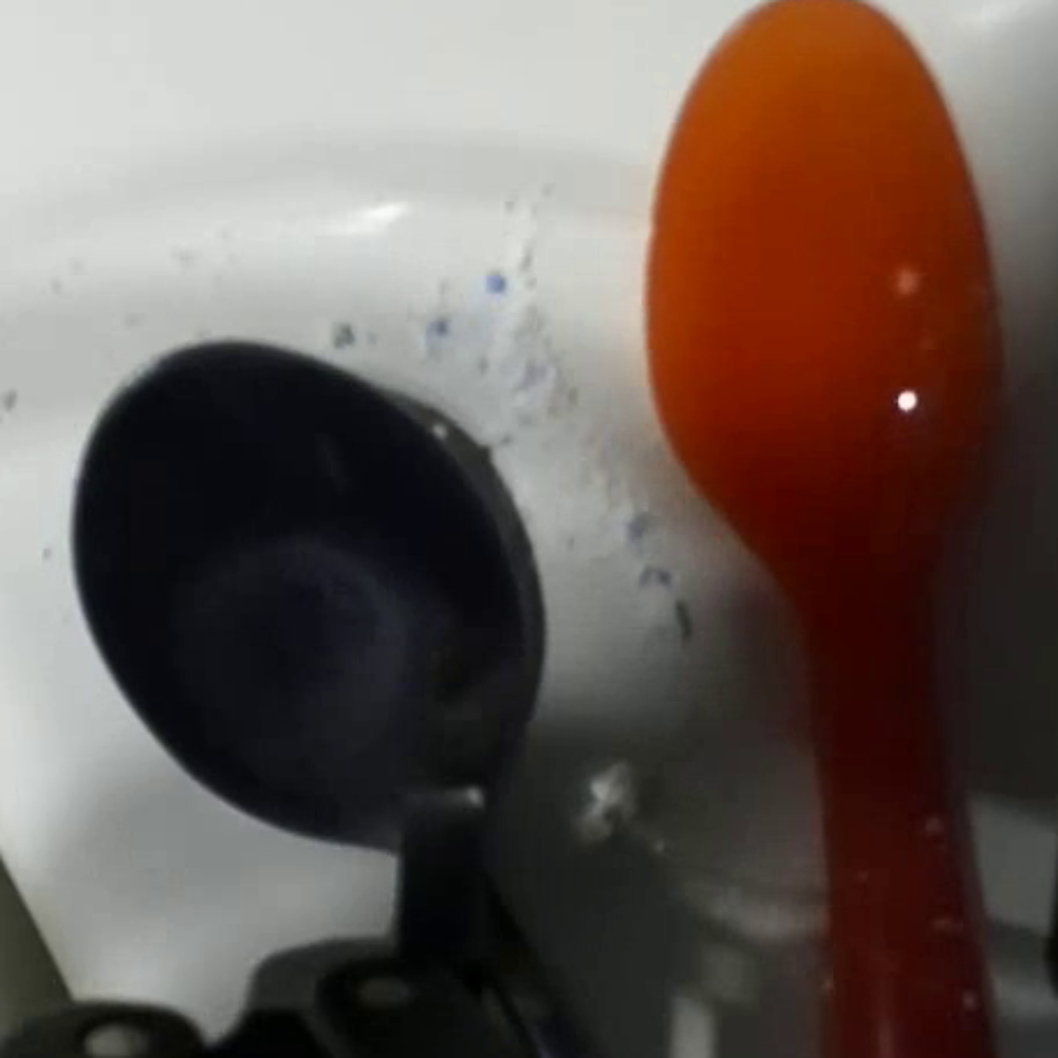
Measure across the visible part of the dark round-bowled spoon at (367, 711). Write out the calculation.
Actual size ≈ 3.6 cm
Edges: (274, 824), (520, 528)
Size in pixels = √((520 - 274)² + (824 - 528)²) = 385 px
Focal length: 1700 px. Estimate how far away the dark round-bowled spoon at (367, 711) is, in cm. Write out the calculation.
Distance = focal length × actual size / size in pixels = 1700 × 3.6 / 385 = 15.9 cm
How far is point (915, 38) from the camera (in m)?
0.16
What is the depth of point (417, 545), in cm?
15.5
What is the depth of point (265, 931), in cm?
17.4
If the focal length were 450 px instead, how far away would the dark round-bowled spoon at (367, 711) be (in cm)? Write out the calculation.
Distance = focal length × actual size / size in pixels = 450 × 3.6 / 385 = 4.2 cm
